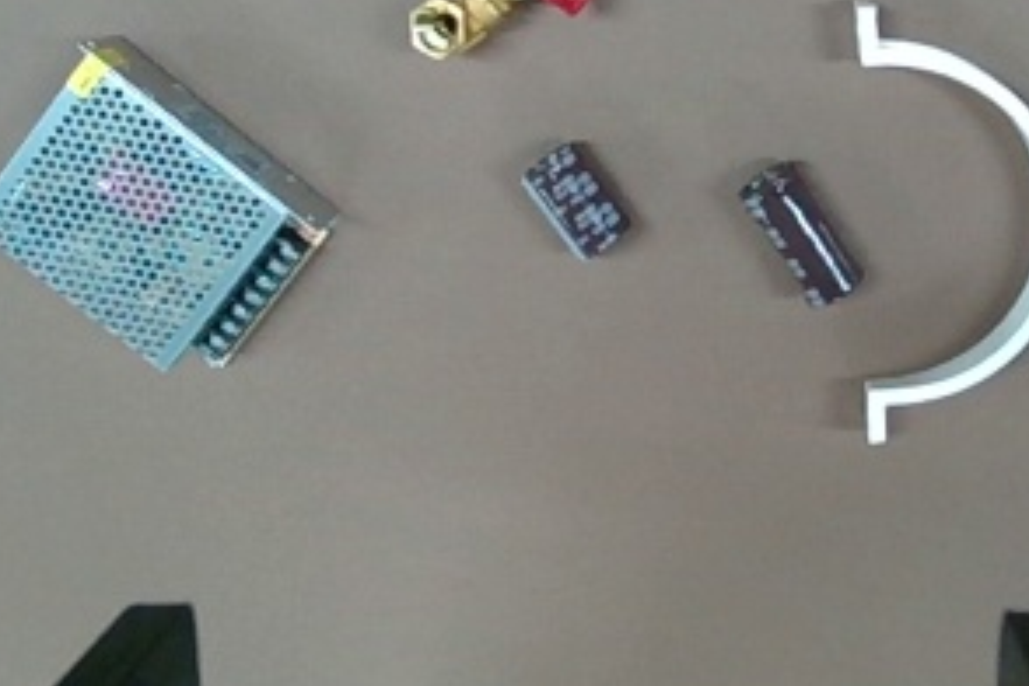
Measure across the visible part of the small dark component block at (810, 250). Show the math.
Actual size ≈ 6.3 cm
Edges: (764, 173), (838, 297)
Size in pixels = sqrt((838 - 764)^2 + (297 - 173)^2) = 144 px
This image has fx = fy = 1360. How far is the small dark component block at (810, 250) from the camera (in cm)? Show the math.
Depth = focal length * actual size / size in pixels = 1360 * 6.3 / 144 = 59.5 cm
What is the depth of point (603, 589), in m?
0.66
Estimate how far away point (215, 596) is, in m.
0.67
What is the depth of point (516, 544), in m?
0.66
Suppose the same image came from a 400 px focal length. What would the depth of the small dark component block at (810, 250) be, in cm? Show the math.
Depth = focal length * actual size / size in pixels = 400 * 6.3 / 144 = 17.5 cm
